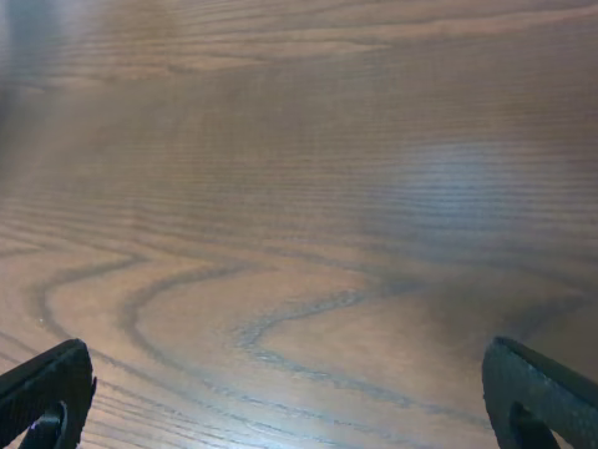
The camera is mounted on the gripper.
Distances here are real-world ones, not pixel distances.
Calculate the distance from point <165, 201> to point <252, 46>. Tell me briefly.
Roughly 156 millimetres in a straight line.
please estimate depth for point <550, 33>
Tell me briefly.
Somewhere near 266 millimetres.
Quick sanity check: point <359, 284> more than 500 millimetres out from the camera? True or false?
false
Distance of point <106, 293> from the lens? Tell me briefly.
295 millimetres from the camera.
